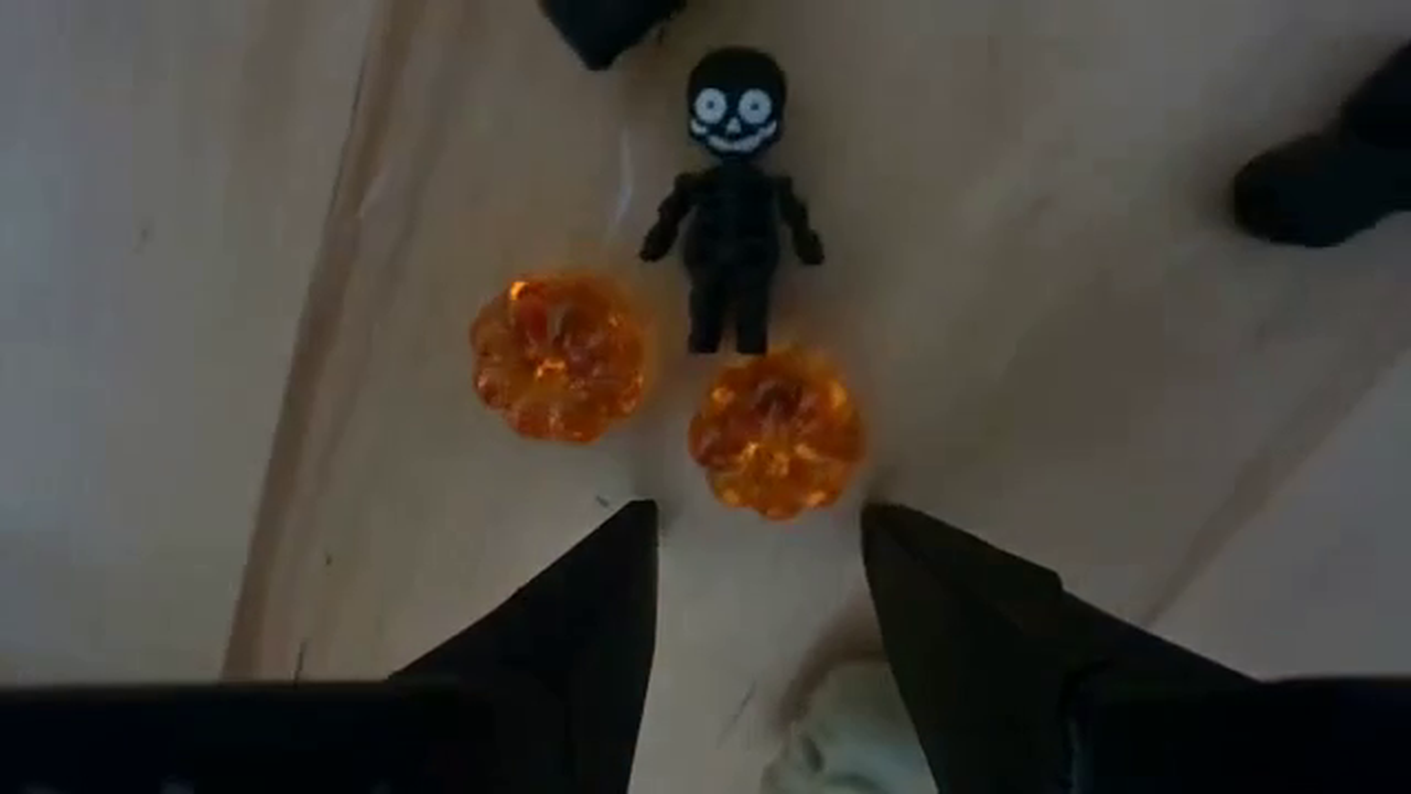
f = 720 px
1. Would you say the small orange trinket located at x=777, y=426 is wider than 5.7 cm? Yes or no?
No
